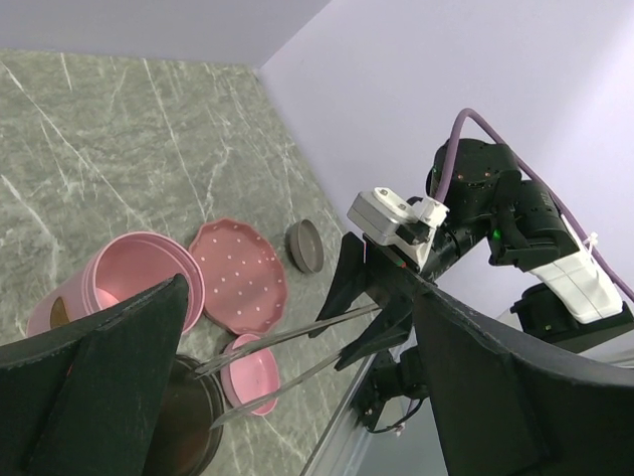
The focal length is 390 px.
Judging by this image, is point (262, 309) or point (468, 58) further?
point (468, 58)

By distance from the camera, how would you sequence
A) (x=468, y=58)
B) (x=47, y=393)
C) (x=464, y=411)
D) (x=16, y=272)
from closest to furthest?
(x=47, y=393)
(x=464, y=411)
(x=16, y=272)
(x=468, y=58)

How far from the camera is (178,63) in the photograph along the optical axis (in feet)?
2.466

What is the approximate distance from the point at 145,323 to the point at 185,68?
76.7 centimetres

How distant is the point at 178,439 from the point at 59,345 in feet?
0.991

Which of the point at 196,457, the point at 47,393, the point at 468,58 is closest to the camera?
the point at 47,393

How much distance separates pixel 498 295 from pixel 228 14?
0.839 metres

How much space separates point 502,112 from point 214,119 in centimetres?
58.9

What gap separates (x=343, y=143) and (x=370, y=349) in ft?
2.280

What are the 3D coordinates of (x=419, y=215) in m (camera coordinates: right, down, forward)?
(0.078, -0.017, 0.302)

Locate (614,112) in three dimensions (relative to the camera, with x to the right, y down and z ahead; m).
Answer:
(0.565, -0.238, 0.745)

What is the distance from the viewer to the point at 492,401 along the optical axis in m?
0.081

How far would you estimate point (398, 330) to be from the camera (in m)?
0.368

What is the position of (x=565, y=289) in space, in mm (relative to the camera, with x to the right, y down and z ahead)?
(283, 58, 445)

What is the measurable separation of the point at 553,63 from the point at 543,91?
50 millimetres

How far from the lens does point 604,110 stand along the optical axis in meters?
0.750

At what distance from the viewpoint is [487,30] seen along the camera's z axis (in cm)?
78.3

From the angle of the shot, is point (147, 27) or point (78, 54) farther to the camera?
point (147, 27)

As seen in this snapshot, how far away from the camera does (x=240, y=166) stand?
76.8 centimetres

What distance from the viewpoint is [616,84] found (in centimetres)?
73.2

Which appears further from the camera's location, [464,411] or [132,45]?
[132,45]

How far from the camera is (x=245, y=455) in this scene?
51.9cm

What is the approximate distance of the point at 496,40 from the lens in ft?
2.565
